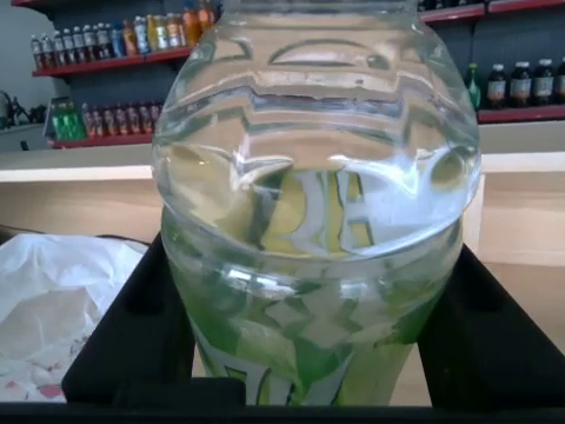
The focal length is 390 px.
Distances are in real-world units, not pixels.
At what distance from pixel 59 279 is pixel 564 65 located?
1.808 metres

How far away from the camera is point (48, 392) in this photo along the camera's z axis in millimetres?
382

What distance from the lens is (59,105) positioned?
76.59 inches

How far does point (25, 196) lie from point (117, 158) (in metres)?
0.321

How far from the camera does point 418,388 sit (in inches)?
13.66

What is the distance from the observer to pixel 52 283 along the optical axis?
491 mm

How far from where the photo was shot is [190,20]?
178.4cm

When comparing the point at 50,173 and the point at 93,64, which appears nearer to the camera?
the point at 50,173

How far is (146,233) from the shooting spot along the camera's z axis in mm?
673

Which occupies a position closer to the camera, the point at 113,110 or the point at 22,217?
the point at 22,217

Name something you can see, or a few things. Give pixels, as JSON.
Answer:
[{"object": "bottle", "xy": [317, 201]}]

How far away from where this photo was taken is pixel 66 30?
187.7cm

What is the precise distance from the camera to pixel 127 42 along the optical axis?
1850mm

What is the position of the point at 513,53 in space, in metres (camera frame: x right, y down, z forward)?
(0.956, -0.657, 1.623)

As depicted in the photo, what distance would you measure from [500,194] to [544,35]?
1515 millimetres

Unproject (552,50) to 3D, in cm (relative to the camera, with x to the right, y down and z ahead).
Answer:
(108.7, -65.4, 158.4)

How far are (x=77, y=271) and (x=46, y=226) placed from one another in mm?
332

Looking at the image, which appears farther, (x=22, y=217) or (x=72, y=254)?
(x=22, y=217)
